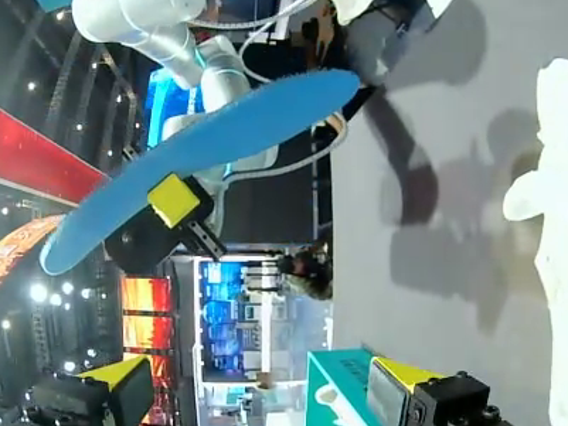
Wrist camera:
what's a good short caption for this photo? robot demo at an exhibition hall
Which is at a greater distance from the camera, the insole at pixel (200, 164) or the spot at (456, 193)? The spot at (456, 193)
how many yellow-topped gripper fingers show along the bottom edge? two
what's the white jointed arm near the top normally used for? it's used to move and handle things automatically.
